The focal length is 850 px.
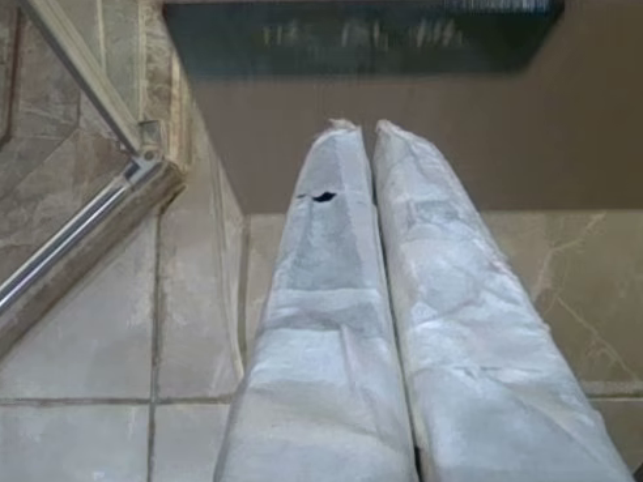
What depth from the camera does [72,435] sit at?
2.007ft

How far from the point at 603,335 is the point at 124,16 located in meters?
0.43

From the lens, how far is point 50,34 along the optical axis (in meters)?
0.40

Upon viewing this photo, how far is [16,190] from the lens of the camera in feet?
2.03

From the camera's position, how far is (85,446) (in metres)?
0.61

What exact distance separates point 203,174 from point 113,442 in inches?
8.37

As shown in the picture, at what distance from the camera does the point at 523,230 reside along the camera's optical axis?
0.65m

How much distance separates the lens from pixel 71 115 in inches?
25.45

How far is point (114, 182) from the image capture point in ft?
2.01

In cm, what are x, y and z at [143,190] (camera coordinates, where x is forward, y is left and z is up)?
(61.6, 13.4, 3.8)

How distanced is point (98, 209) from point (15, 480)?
0.668 feet

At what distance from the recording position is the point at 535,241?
2.122 ft

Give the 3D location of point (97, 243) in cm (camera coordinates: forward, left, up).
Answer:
(61.7, 16.8, -0.2)

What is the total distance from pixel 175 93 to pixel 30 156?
121 millimetres

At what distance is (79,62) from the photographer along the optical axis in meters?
0.45

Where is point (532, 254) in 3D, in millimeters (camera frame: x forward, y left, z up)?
(645, -159, -9)

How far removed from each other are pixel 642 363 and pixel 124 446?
0.39 m

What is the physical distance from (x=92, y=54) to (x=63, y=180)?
0.480 ft
